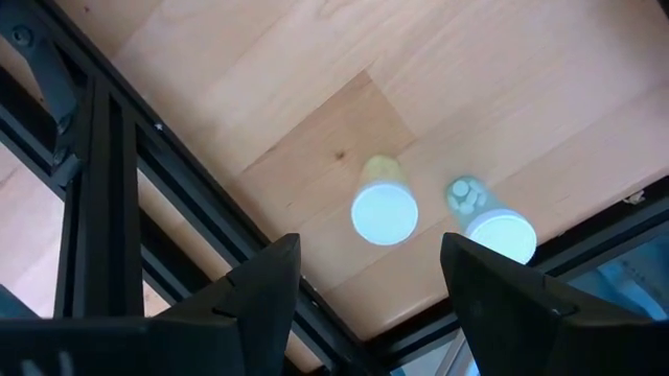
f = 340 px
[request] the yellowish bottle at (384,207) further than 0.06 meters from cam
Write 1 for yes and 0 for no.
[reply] 1
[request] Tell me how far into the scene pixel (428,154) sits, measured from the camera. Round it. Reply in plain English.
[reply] Roughly 0.19 meters.
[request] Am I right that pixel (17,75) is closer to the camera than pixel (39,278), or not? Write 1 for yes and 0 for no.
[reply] 1
